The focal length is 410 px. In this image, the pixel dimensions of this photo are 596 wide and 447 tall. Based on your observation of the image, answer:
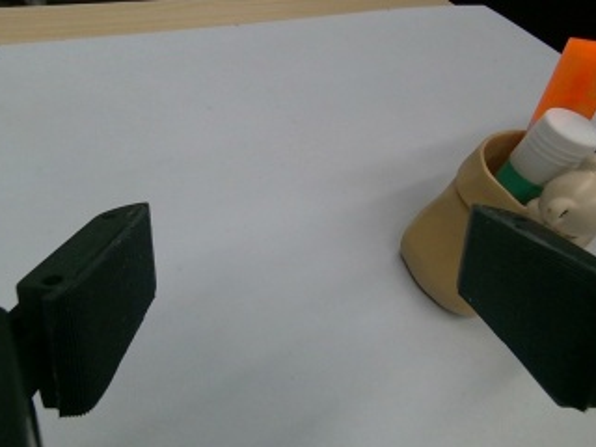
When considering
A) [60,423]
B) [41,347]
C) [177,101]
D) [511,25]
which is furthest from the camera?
[511,25]

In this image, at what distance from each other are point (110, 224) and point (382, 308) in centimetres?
17.1

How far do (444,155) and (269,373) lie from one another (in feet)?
0.75

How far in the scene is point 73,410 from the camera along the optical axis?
69mm

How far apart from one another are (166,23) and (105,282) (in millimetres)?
395

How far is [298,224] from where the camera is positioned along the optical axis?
248 mm

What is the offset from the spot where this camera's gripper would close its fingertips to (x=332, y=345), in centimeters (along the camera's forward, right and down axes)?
(9.2, 1.2, 5.9)

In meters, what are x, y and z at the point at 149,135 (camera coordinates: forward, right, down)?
(0.265, -0.099, -0.059)

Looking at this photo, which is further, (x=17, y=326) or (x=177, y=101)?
(x=177, y=101)

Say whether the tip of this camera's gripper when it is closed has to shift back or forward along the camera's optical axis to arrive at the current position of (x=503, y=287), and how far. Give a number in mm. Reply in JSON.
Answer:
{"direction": "back", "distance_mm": 23}

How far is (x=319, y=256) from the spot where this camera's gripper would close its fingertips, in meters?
0.13

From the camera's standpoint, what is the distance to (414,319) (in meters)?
0.23

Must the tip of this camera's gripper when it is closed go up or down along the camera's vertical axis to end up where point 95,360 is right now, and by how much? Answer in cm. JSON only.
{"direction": "down", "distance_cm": 2.2}

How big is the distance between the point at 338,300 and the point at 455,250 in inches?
2.61

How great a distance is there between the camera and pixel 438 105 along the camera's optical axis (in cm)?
37.3

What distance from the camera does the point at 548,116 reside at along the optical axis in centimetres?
17.9

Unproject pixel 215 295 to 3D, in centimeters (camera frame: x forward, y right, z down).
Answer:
(20.6, -4.3, 3.7)

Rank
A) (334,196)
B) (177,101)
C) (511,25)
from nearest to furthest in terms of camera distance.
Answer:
(334,196) → (177,101) → (511,25)

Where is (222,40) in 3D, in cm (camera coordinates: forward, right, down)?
(36.1, -6.8, -16.5)

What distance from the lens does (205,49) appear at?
34.5cm

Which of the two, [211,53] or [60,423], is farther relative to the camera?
[211,53]

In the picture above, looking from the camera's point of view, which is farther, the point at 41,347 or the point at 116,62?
the point at 116,62

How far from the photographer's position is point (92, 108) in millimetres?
268

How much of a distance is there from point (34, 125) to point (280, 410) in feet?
0.74

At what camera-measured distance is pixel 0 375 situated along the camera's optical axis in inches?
2.07

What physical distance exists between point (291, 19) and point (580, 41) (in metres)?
0.29

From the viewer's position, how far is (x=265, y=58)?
35.6 centimetres
